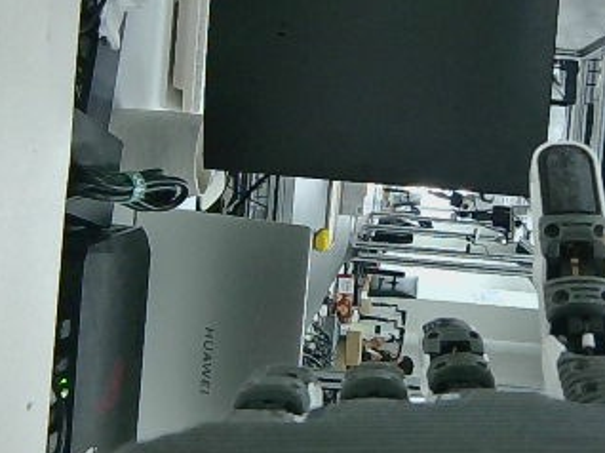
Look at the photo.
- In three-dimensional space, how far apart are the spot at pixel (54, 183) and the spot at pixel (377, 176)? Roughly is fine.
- 30 cm
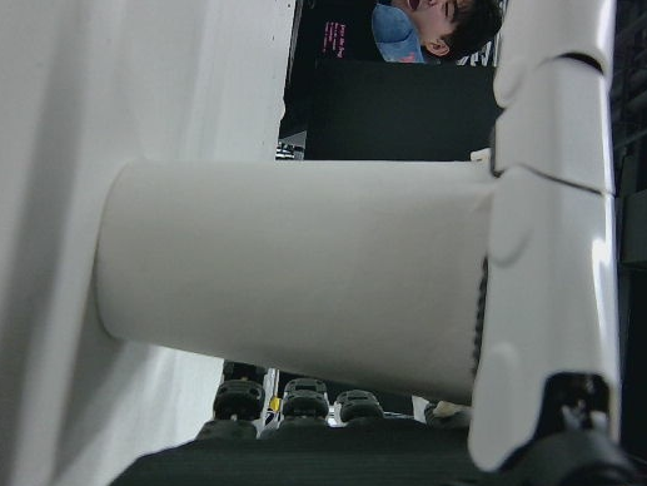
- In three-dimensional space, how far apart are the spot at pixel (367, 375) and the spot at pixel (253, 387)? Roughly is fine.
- 3 cm
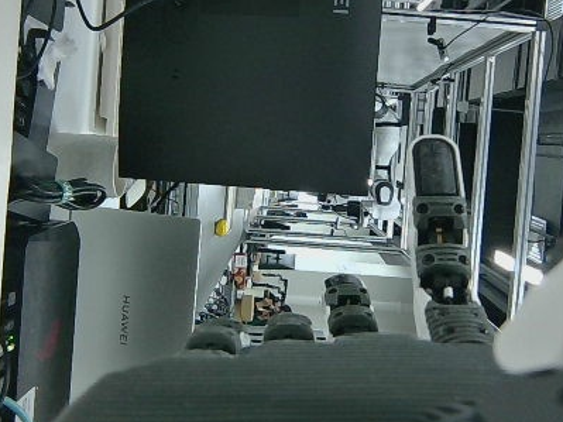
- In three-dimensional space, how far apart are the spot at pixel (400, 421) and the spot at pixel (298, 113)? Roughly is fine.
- 68 cm
